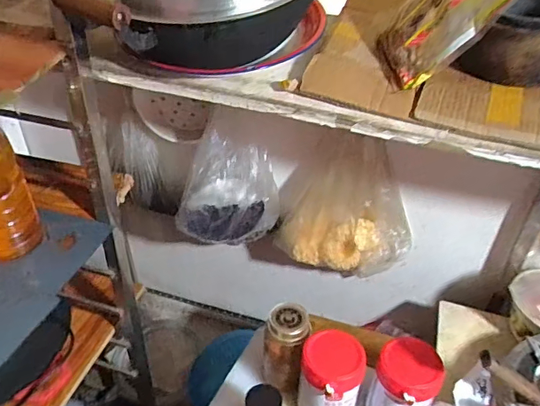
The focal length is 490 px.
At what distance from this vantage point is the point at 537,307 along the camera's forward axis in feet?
2.956

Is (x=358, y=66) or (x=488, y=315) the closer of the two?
(x=358, y=66)

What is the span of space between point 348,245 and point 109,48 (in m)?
0.623

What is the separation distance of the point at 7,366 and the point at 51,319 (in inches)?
4.74

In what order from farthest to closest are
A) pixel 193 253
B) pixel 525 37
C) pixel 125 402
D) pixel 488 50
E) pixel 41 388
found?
pixel 193 253 → pixel 125 402 → pixel 41 388 → pixel 488 50 → pixel 525 37

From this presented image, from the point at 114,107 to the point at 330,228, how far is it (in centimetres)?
55.3

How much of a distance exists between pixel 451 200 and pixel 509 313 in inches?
11.03

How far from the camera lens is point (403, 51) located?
720 millimetres

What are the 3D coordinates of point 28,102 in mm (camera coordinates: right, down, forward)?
(-583, -243, 1192)

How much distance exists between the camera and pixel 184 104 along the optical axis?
1073mm

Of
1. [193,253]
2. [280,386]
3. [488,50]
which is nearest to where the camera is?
[488,50]

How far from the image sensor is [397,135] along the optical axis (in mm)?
684

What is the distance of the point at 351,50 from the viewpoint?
766 mm

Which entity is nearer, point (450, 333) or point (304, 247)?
point (450, 333)

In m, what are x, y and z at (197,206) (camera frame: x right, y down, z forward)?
(-0.149, 0.008, 1.020)

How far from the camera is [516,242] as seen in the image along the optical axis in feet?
3.283

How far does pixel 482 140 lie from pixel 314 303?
766 millimetres

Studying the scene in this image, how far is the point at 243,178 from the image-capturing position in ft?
3.297

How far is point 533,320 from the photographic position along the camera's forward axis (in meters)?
0.908

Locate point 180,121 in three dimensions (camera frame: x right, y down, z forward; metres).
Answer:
(-0.199, -0.181, 1.092)

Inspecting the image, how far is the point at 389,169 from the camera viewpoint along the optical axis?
0.972 meters

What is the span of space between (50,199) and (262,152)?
42.8 cm

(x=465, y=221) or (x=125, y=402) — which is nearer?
(x=465, y=221)
